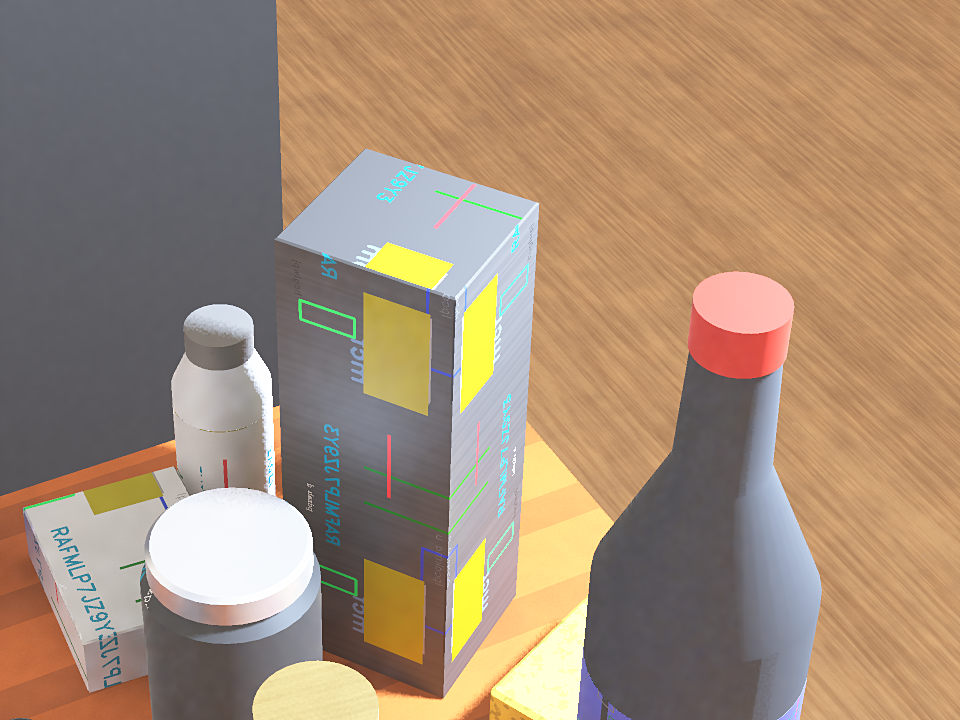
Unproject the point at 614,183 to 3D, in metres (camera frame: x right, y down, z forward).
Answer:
(0.161, -0.211, 2.636)

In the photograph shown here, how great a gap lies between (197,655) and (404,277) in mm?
167

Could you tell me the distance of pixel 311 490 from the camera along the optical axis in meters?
0.889

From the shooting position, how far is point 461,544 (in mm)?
885

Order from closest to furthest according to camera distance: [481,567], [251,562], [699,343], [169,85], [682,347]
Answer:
[699,343] < [251,562] < [481,567] < [169,85] < [682,347]

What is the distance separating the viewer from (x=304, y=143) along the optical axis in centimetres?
268.1

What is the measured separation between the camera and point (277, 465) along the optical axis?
1.037m

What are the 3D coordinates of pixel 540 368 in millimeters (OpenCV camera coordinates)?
(65, 9, 2362)

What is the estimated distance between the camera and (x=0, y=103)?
1.180 m

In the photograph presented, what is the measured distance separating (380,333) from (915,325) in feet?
5.584

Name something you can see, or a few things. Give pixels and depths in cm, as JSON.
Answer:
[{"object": "bottle", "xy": [223, 405], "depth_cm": 95.5}, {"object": "box", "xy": [407, 408], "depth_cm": 83.6}]

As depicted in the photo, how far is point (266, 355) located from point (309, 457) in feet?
1.677

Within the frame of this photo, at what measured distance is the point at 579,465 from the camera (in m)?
2.243

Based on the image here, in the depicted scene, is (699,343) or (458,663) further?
(458,663)

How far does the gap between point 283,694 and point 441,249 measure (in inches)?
12.37

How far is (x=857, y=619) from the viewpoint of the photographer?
2087 mm

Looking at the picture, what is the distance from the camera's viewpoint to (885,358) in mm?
2394
